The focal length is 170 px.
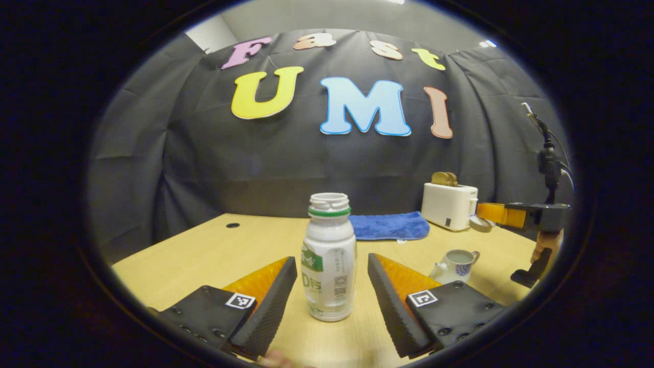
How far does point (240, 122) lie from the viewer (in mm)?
604

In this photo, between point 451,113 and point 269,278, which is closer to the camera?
point 269,278

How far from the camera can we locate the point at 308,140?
606 millimetres

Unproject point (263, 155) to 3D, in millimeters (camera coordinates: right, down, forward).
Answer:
(-264, -144, 621)

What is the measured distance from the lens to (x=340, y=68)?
0.554 metres

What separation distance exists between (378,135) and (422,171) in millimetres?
250

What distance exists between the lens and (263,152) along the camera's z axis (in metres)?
0.619

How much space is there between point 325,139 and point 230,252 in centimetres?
54.2

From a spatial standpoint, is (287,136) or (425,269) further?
(287,136)

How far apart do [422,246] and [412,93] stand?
2.310 ft

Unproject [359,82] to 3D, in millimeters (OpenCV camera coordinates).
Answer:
(137, -512, 561)

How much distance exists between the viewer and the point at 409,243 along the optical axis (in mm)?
405

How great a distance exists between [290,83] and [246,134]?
31.9cm

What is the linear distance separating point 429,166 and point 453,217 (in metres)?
0.272

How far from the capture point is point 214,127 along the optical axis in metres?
0.609

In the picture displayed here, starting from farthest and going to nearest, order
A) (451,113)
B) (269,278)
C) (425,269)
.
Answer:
(451,113) → (425,269) → (269,278)

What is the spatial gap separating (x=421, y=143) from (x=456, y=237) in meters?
0.439

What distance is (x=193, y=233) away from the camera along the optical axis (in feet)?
1.376

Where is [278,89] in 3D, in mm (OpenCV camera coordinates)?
(-217, -478, 571)

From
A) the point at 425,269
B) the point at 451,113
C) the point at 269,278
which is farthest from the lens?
the point at 451,113

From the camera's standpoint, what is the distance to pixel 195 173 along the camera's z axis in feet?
2.114

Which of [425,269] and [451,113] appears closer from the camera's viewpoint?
[425,269]

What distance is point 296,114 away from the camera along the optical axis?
592mm
